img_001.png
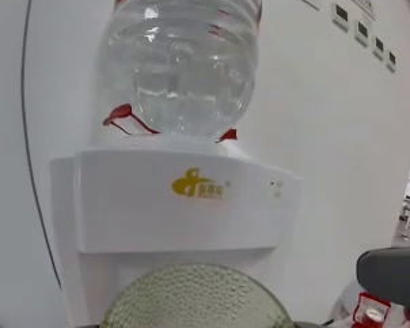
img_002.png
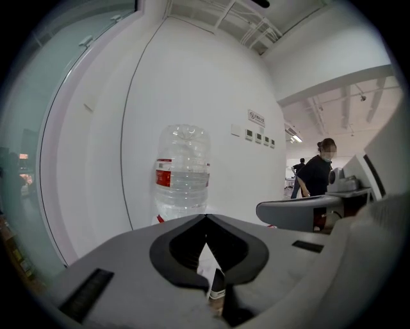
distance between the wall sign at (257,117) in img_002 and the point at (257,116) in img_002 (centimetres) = 0.8
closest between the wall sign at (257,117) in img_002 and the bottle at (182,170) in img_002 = bottle
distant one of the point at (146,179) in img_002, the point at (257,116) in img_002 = point at (257,116) in img_002
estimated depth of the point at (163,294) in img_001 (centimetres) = 8.3
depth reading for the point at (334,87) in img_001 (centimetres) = 67.5
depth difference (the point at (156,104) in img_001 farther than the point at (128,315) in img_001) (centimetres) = 20.4
